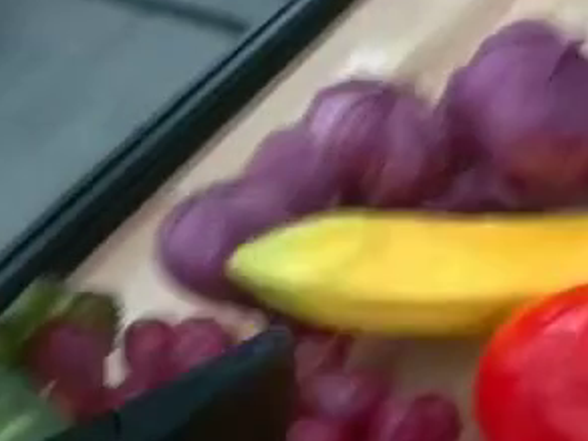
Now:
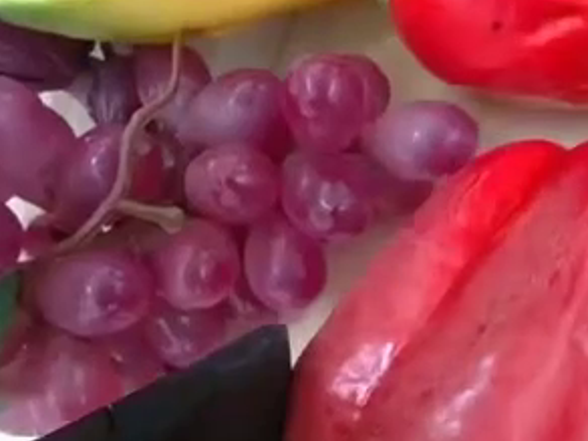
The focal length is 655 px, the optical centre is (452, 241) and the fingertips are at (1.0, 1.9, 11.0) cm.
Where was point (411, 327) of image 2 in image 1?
out of view
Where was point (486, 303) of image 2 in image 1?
out of view
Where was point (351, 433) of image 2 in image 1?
out of view
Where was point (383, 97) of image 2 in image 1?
[447, 436]
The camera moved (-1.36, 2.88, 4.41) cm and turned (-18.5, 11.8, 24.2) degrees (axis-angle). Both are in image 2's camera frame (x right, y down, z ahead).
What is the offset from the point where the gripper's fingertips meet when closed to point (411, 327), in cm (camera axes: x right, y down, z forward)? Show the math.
In image 1: out of view, so can't triangulate
Depth by eye ≈ 9.5 cm
Right of the camera = (x - centre x) × depth / focal length = (411 - 452) × 9.5 / 655 = -0.6 cm
Down from the camera = (y - centre y) × depth / focal length = (327 - 241) × 9.5 / 655 = 1.2 cm
From the fingertips = (right, down, depth) - fingertips = (-0.6, 1.2, 9.5) - (1.0, 1.9, 11.0) = (-1.6, -0.7, -1.5) cm
Between the fingers? maybe
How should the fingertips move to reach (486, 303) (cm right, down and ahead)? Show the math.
In image 1: out of view, so can't triangulate
Depth by eye ≈ 9.3 cm
Right of the camera = (x - centre x) × depth / focal length = (486 - 452) × 9.3 / 655 = 0.5 cm
Down from the camera = (y - centre y) × depth / focal length = (303 - 241) × 9.3 / 655 = 0.9 cm
From the fingertips = (right, down, depth) - fingertips = (0.5, 0.9, 9.3) - (1.0, 1.9, 11.0) = (-0.5, -1.0, -1.7) cm
Between the fingers? maybe
